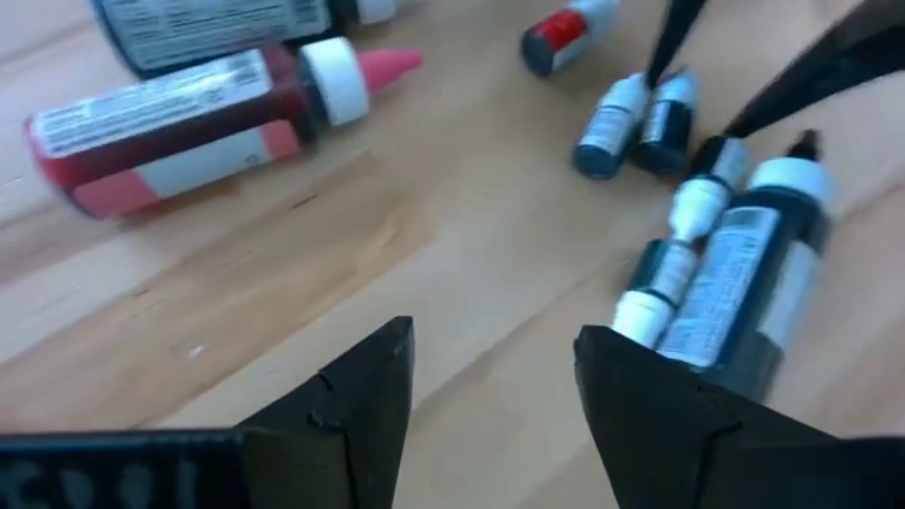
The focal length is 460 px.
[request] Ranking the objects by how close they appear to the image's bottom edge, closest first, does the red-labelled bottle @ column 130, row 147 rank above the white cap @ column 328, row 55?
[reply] Yes.
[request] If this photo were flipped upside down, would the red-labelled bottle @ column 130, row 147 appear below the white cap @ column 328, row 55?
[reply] No.
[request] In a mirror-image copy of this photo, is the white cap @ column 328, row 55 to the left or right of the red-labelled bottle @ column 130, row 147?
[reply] Left.
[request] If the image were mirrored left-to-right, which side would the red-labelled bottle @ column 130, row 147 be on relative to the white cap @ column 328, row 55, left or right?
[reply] Right.
